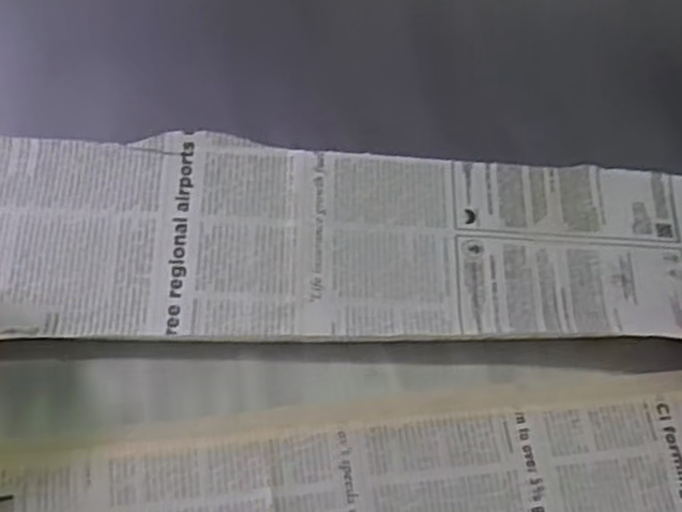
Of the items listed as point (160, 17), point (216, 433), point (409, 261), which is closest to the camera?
point (216, 433)

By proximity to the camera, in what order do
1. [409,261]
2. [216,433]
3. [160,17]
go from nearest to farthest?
[216,433] → [409,261] → [160,17]

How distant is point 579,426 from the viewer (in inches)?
17.62

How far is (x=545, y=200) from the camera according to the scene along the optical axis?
508 millimetres

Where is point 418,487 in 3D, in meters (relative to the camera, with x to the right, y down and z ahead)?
(0.042, 0.128, 0.422)

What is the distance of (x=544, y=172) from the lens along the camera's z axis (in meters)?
0.515

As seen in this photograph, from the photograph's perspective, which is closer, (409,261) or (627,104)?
(409,261)

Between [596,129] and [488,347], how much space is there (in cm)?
18.9

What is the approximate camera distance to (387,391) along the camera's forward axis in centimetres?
44.6

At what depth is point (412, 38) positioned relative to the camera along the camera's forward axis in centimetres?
54.9

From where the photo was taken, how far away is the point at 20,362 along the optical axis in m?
0.428

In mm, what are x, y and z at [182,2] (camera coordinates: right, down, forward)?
(-111, -176, 540)

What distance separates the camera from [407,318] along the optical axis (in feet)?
1.516

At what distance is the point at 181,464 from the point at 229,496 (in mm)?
32

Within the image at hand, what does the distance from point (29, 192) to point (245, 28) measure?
0.599 feet

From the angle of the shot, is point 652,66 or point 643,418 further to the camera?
point 652,66

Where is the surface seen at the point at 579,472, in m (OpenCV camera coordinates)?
(0.134, 0.122, 0.436)

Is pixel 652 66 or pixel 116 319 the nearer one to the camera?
pixel 116 319

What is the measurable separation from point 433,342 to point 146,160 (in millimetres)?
212

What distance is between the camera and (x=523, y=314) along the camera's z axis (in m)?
0.470

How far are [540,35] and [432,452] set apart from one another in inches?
12.55

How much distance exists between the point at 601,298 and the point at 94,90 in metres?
0.351

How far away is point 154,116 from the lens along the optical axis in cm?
49.9
